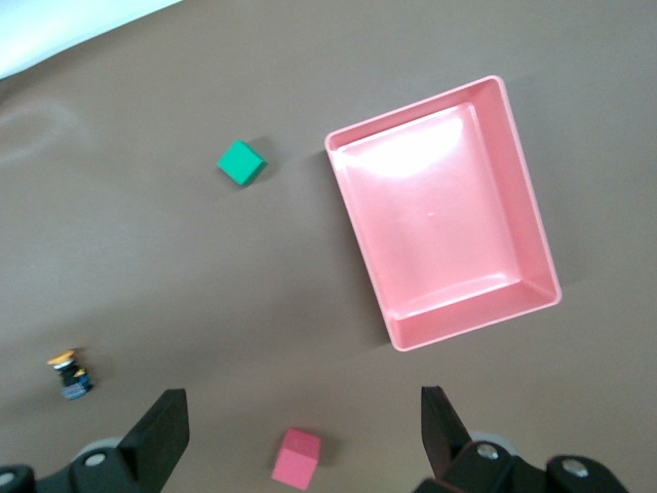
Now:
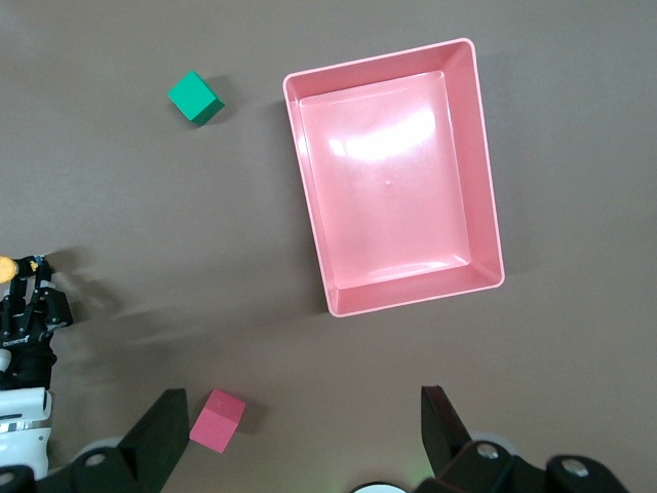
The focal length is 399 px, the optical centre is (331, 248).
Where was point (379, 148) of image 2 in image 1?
[418, 183]
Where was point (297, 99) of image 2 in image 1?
[337, 149]
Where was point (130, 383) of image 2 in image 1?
[210, 431]
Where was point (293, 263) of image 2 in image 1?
[349, 301]
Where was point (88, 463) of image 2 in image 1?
on the gripper
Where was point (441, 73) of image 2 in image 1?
[471, 105]
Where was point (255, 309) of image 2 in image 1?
[318, 349]
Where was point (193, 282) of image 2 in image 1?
[258, 330]
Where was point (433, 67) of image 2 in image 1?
[462, 100]
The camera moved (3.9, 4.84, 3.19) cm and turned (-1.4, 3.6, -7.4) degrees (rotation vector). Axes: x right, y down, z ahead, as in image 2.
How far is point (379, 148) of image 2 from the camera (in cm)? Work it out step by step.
In image 1: (418, 183)
Lens distortion: small
Without the rotation = (418, 183) rotated by (1.4, -3.6, 7.4) degrees = (401, 184)
Disparity in y = 184 - 148 = 36 px
Pixels from centre = 184 - 248 = -64 px
Depth = (focal length * move down - pixels from centre * move ahead) / disparity = (399 * 4.84 - (-64) * 3.19) / 36 = (1931.16 - (-204.16)) / 36 = 2135.32 / 36 = 59.3 cm
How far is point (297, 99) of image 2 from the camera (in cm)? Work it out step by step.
In image 1: (337, 149)
Lens distortion: small
Without the rotation = (337, 149) rotated by (1.4, -3.6, 7.4) degrees = (325, 139)
Disparity in y = 139 - 99 = 40 px
Pixels from centre = 139 - 248 = -109 px
Depth = (focal length * move down - pixels from centre * move ahead) / disparity = (399 * 4.84 - (-109) * 3.19) / 40 = (1931.16 - (-347.71)) / 40 = 2278.87 / 40 = 57.0 cm
